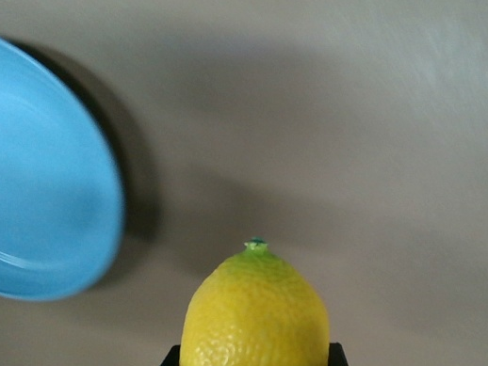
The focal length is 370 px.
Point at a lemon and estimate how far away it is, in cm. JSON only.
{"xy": [254, 343], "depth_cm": 11.4}
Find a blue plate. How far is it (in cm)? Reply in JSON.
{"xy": [51, 195], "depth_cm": 27.1}
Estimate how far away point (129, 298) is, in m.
0.313
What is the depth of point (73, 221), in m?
0.277
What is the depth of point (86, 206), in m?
0.270
